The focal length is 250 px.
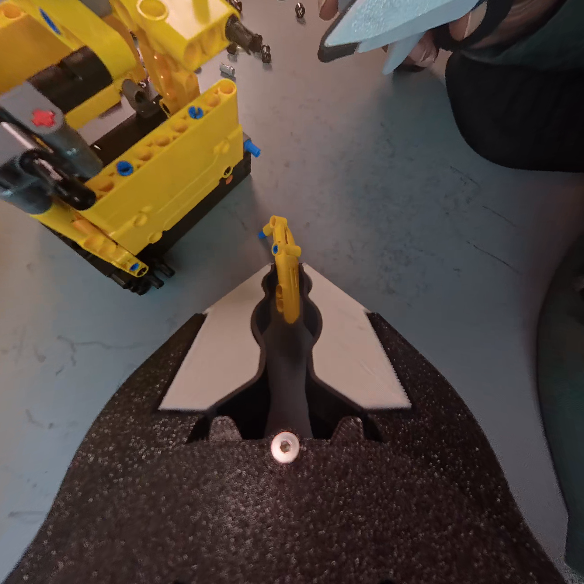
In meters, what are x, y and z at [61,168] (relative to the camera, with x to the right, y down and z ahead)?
(-0.059, -0.031, 0.063)

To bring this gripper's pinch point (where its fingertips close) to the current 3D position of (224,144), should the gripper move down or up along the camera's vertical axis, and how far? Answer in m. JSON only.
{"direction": "up", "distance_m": 0.051}

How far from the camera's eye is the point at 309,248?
0.164 metres

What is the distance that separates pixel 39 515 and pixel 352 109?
307 mm

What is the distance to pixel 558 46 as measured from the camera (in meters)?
0.178

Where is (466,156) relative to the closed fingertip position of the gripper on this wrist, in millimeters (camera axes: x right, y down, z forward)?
(144, -97, 50)

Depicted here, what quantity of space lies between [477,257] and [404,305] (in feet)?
0.245

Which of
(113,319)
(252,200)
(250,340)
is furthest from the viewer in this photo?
(252,200)

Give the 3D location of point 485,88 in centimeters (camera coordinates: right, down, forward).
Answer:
(15.5, -16.3, 19.6)

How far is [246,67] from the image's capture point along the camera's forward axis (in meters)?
0.183

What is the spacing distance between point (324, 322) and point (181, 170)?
82mm

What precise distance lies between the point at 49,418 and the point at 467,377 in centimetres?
24.2

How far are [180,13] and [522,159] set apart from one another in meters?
0.258

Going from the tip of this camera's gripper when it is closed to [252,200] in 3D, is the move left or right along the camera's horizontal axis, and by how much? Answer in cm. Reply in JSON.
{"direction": "left", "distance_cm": 2.6}

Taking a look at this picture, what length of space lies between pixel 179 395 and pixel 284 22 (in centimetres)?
27.9

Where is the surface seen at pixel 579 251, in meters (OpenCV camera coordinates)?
(0.238, -0.034, 0.203)

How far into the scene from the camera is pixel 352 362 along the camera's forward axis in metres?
0.076

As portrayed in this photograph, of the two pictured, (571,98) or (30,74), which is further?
(571,98)

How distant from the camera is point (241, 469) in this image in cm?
4.9

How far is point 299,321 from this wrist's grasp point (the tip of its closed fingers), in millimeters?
33

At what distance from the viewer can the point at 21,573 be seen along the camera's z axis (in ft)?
0.132

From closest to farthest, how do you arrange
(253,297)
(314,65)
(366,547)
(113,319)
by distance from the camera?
1. (366,547)
2. (253,297)
3. (113,319)
4. (314,65)

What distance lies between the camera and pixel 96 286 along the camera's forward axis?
0.137m

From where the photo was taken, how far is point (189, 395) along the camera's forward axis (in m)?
0.066

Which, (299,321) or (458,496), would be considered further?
(299,321)

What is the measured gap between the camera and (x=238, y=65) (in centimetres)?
18.2
